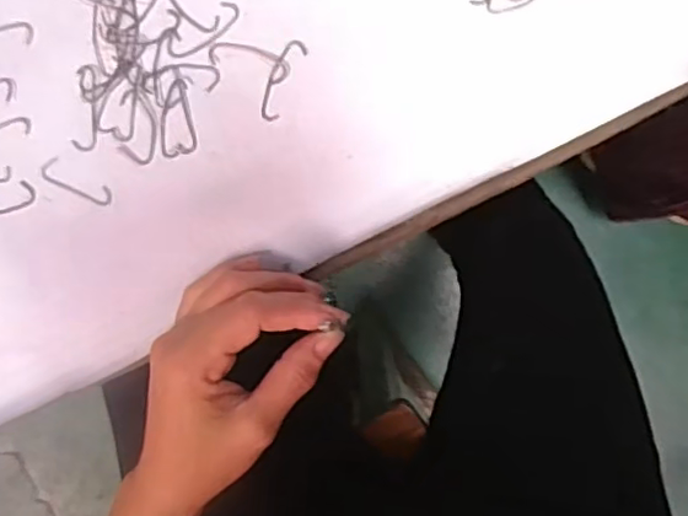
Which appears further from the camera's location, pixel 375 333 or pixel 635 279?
pixel 635 279

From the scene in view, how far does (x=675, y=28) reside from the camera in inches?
13.76

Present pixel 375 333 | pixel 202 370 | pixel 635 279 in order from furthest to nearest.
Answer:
1. pixel 635 279
2. pixel 375 333
3. pixel 202 370

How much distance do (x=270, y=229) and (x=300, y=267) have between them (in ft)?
0.080

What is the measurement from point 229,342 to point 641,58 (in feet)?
0.759

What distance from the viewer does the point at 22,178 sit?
361 millimetres

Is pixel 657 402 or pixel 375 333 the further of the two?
pixel 657 402

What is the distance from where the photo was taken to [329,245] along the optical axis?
0.360 m

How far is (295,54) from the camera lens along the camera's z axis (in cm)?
35.7

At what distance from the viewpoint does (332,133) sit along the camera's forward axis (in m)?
0.354

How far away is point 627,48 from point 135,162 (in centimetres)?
24.3

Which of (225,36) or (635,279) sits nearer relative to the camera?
(225,36)

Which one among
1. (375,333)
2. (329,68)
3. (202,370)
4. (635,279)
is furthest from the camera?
(635,279)

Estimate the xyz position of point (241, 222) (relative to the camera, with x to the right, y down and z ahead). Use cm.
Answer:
(-5.2, -1.8, 35.6)

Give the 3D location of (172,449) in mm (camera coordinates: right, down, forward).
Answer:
(-79, 88, 321)

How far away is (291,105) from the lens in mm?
357

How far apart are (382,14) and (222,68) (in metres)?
0.082

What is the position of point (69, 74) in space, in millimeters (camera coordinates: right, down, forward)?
(-141, -94, 356)

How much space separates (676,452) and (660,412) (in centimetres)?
6.5

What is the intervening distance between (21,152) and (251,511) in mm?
282

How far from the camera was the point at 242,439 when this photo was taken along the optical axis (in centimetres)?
31.8

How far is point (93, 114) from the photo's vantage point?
1.178 ft

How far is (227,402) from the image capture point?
1.055ft
